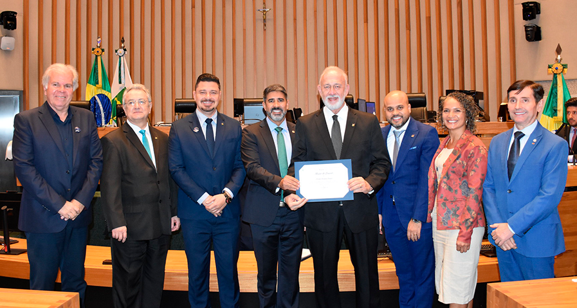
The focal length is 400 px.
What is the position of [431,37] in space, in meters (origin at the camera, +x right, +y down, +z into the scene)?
(2.62, -2.13, 7.35)

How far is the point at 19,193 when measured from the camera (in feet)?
10.7

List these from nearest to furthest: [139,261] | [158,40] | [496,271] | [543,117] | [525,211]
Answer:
1. [525,211]
2. [139,261]
3. [496,271]
4. [543,117]
5. [158,40]

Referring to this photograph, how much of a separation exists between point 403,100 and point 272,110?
34.3 inches

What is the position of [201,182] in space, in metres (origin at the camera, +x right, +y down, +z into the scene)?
(-0.56, 0.18, 2.60)

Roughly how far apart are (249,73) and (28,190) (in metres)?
5.62

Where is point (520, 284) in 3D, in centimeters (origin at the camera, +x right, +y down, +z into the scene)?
(99, 56, 171)

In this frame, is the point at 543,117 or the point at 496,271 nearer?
the point at 496,271

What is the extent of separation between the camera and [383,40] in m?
7.48

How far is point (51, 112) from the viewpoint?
246 centimetres

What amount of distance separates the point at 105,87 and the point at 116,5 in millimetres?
2217

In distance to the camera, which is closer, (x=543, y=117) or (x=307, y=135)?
(x=307, y=135)

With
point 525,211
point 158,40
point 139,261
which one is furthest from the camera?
point 158,40

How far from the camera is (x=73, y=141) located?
2.47 m

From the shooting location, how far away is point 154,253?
254 centimetres

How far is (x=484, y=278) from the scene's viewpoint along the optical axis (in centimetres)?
302

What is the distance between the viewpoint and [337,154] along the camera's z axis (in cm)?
242

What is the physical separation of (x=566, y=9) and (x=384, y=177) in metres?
6.15

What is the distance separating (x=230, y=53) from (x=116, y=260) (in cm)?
575

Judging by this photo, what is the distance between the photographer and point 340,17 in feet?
24.8

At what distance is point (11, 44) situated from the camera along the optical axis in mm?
6657

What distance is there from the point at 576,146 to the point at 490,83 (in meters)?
2.65

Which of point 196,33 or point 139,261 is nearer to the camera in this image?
point 139,261
